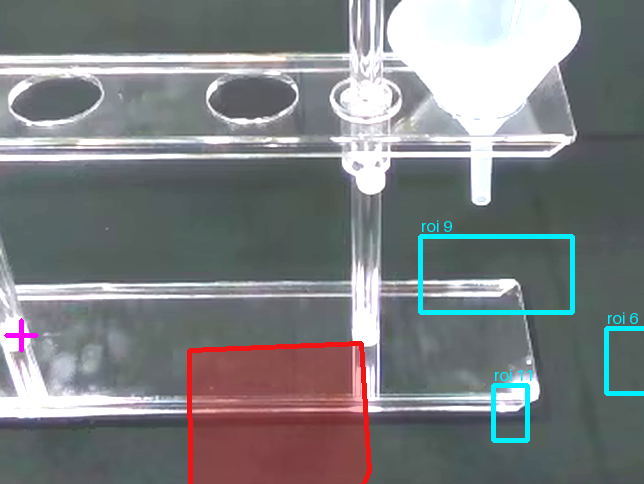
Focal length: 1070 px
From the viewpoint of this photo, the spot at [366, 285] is 609 mm away.
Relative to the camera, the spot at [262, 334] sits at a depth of 659 mm.
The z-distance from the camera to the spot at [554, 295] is 681 mm.
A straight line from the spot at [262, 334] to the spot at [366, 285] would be 85 mm long.
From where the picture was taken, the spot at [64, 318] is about 672 mm away.
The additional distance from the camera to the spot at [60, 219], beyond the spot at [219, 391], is 113 mm.
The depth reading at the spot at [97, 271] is 705 mm.
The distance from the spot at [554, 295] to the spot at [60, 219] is 334 mm.
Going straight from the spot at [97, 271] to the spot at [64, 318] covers 46 mm.
